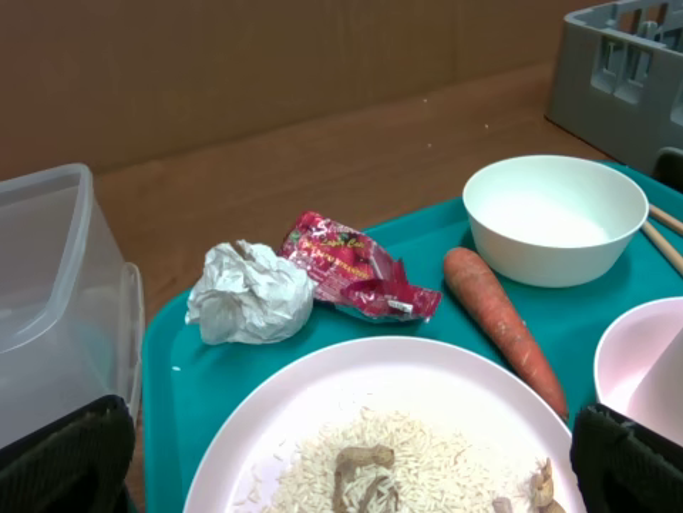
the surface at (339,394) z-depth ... 26.7cm.
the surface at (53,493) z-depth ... 7.3cm.
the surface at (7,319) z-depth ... 37.6cm.
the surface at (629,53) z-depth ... 39.4cm.
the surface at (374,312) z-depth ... 28.9cm.
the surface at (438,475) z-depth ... 22.0cm.
